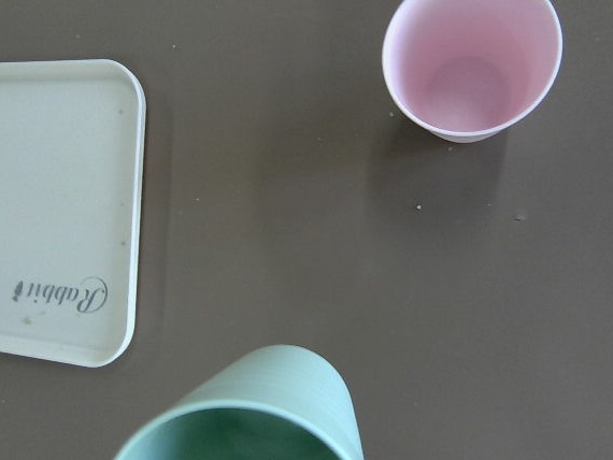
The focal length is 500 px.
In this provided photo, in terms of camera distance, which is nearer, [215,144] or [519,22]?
[519,22]

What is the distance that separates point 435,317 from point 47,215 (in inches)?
11.67

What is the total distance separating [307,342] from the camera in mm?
329

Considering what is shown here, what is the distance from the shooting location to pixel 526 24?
232 mm

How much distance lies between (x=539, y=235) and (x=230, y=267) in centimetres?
19.8

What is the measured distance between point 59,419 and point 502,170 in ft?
1.207

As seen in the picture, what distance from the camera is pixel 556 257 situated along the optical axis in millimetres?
284

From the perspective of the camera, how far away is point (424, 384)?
0.307m

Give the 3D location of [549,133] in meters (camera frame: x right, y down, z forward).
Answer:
(0.141, -0.056, 0.284)

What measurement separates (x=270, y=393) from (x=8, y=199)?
33.3 centimetres

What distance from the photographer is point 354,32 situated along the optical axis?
0.317 m

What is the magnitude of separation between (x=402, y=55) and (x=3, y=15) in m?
0.336

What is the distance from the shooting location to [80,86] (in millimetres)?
377

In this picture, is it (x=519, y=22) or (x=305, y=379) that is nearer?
(x=305, y=379)

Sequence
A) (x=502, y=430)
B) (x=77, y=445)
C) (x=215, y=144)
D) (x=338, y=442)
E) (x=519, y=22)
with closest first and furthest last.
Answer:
1. (x=338, y=442)
2. (x=519, y=22)
3. (x=502, y=430)
4. (x=215, y=144)
5. (x=77, y=445)

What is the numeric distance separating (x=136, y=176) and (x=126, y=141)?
2.8 cm

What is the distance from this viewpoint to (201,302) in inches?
13.82

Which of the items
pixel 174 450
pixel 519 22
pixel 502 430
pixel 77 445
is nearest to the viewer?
pixel 174 450

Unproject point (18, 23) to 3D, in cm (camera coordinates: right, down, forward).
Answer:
(-22.7, -16.4, 39.6)

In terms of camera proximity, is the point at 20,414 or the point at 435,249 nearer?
the point at 435,249

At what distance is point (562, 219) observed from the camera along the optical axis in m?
0.282

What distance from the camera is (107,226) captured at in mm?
371

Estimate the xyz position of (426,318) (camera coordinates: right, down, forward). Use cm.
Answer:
(7.4, 5.5, 30.6)
